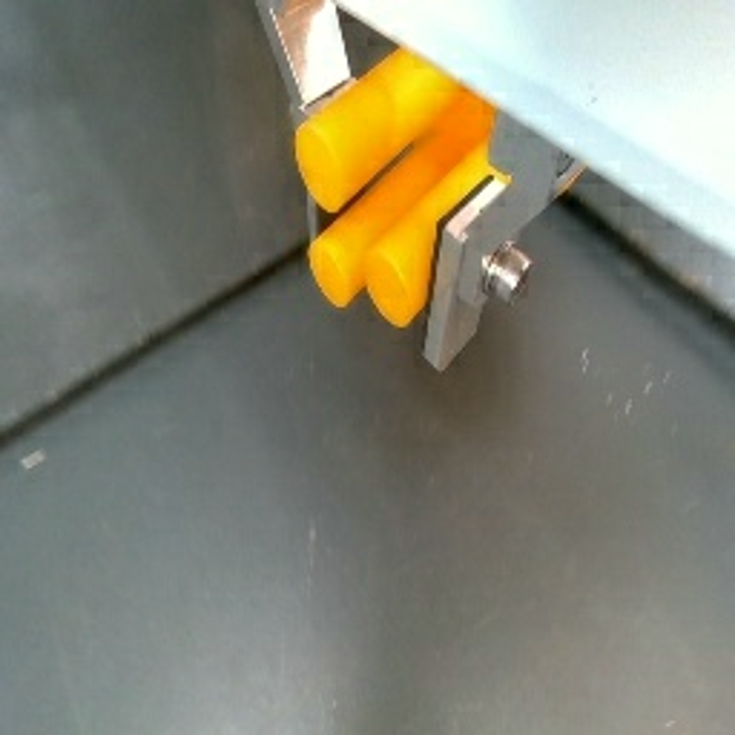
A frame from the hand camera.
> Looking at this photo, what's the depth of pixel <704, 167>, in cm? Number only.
5.9
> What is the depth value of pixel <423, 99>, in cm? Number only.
13.3
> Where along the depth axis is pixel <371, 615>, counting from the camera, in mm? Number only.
140
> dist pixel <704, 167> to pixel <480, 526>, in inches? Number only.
4.4
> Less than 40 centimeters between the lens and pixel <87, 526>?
yep
